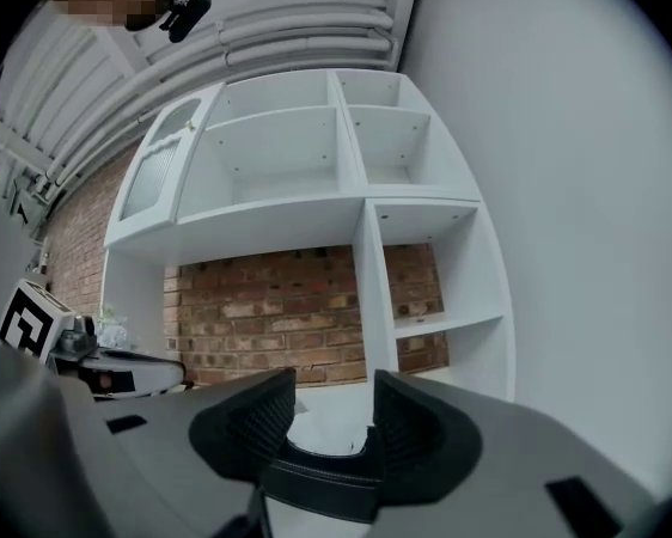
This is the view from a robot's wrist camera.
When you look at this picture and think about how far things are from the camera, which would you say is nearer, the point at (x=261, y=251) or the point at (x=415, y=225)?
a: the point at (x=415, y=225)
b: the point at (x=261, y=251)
a

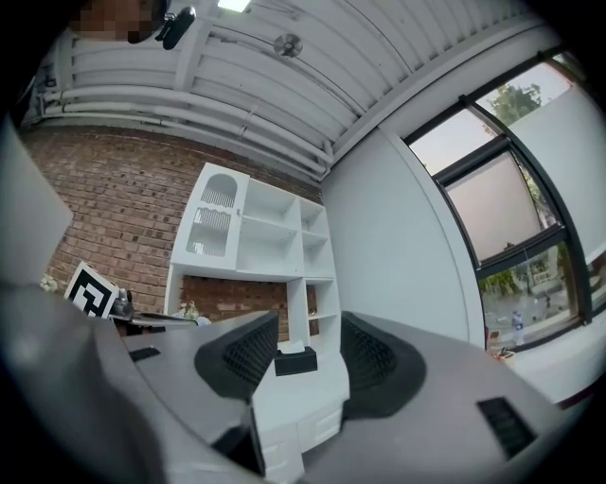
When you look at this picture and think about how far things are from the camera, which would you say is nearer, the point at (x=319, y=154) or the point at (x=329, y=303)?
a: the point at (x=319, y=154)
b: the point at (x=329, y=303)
b

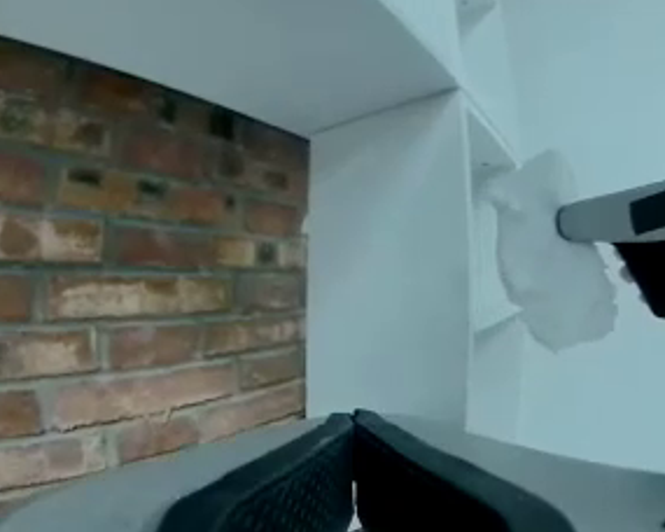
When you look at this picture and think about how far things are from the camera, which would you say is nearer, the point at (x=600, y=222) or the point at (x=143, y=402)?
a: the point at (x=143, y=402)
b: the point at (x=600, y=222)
b

